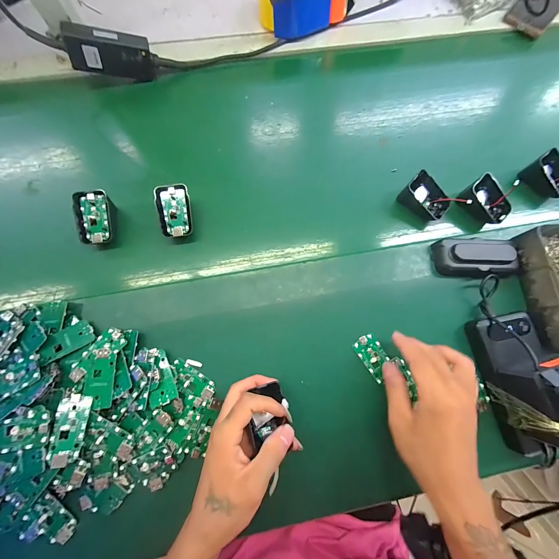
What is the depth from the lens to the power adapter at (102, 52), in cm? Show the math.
Edge pixels: (63, 43), (152, 60)
Real span parallel to the image plane: about 14.4 cm
Span in pixels = sqrt((152 - 63)^2 + (60 - 43)^2) = 91 px
Focal length: about 260 px
Distance from the camera = focal length * real span / span in pixels = 260 * 14.4 / 91 = 41.1 cm
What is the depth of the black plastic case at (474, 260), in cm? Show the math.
Edge pixels: (430, 258), (518, 258)
Real span parallel to the image plane: about 11.9 cm
Span in pixels = 518 - 430 = 88 px
Distance from the camera = focal length * real span / span in pixels = 260 * 11.9 / 88 = 35.2 cm
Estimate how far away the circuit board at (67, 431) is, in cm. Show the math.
Edge pixels: (76, 393), (59, 469)
Real span parallel to the image plane: about 8.0 cm
Span in pixels = sqrt((76 - 59)^2 + (469 - 393)^2) = 78 px
Distance from the camera = focal length * real span / span in pixels = 260 * 8.0 / 78 = 26.7 cm
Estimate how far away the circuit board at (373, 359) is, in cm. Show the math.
Edge pixels: (354, 343), (382, 383)
Real span parallel to the image plane: about 6.2 cm
Span in pixels = sqrt((382 - 354)^2 + (383 - 343)^2) = 49 px
Distance from the camera = focal length * real span / span in pixels = 260 * 6.2 / 49 = 32.9 cm
